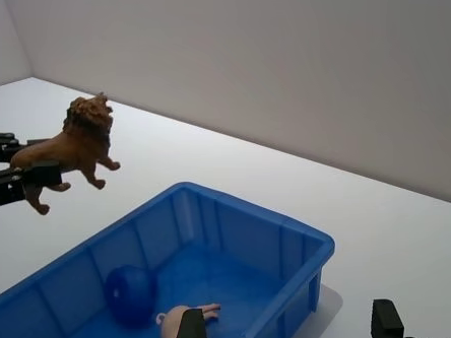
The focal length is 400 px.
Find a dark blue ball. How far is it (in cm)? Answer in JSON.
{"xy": [130, 286], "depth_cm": 33.5}
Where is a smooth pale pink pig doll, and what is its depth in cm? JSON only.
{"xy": [169, 321], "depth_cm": 31.6}
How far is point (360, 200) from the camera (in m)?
0.50
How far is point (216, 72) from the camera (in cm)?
61.1
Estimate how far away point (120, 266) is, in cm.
34.9
